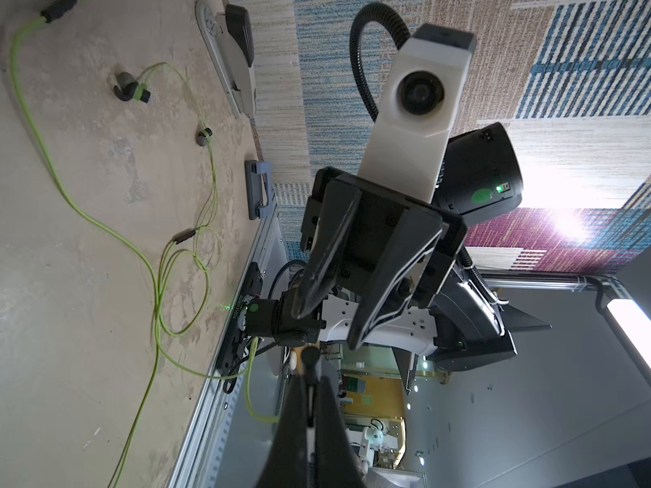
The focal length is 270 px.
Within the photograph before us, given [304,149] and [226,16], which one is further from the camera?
[304,149]

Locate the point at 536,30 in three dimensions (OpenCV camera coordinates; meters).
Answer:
(0.324, -0.307, 0.419)

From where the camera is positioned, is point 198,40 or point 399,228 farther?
point 198,40

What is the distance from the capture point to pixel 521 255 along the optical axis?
0.78 m

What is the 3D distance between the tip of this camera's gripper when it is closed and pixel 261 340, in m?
0.47

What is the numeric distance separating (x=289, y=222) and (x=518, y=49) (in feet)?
1.84

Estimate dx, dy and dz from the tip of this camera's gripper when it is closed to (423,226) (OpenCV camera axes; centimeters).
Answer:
(5.6, -5.7, 5.6)

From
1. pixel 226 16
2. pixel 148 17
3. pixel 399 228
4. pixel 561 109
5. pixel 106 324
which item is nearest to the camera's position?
pixel 399 228

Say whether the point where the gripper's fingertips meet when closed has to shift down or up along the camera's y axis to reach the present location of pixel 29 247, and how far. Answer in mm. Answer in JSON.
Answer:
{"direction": "up", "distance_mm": 46}

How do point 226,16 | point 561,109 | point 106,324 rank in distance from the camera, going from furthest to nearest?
point 561,109
point 226,16
point 106,324

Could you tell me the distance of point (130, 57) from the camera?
0.749 ft

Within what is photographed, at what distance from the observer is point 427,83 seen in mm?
137

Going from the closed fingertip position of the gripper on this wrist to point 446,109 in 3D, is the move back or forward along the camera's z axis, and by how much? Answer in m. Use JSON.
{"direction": "forward", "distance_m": 0.043}

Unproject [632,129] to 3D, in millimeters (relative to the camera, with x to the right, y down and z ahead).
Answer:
(567, -199, 514)

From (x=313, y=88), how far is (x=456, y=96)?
0.43m

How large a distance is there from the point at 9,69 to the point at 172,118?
146 millimetres

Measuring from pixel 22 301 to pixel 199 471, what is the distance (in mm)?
317

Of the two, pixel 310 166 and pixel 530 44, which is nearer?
pixel 530 44

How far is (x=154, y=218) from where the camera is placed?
0.26 metres

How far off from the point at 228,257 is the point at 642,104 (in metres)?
0.75

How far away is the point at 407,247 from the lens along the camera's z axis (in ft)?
0.48

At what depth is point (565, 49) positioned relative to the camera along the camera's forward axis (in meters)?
0.43

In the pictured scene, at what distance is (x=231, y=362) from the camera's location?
43.5cm

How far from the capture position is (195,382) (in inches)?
13.58

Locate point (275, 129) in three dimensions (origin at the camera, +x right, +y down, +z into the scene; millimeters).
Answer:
(-105, -222, 555)

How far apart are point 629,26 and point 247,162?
62.1 cm

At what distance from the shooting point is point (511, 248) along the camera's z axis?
760 mm
